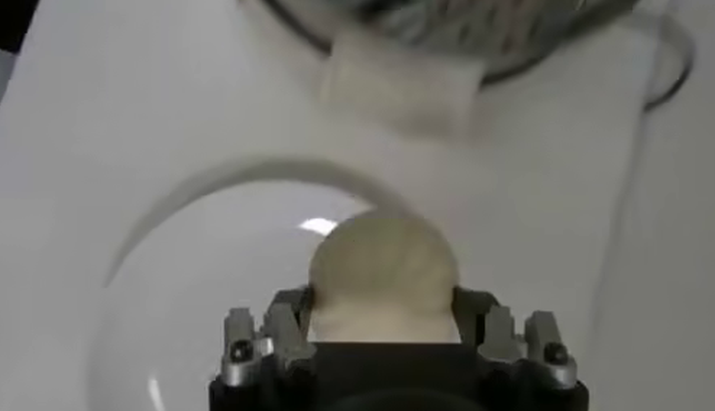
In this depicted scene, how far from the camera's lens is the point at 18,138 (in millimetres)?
389

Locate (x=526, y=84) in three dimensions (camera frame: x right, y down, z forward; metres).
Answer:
(0.167, -0.120, 0.463)

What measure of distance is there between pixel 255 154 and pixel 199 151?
0.048 metres

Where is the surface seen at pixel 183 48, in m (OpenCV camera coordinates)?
(-0.153, -0.137, 0.408)

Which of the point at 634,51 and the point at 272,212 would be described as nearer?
the point at 272,212

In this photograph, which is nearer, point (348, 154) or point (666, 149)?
point (348, 154)

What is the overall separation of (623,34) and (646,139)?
112mm

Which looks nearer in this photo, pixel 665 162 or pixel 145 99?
pixel 145 99

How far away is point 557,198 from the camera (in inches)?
18.57

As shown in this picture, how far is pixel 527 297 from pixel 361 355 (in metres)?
0.350

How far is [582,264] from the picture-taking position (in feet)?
1.567

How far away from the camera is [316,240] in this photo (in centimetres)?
42.0

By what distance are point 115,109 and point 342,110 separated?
7.70 inches

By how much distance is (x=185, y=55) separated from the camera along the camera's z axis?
0.409 metres

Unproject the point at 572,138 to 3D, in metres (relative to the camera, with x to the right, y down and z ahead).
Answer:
(0.217, -0.068, 0.473)

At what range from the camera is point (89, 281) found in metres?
0.398

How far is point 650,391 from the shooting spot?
49.1 cm

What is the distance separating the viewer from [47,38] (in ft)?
1.286

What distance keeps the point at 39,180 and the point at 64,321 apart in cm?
11.9

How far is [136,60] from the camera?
0.403 metres

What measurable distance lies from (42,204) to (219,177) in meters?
0.144
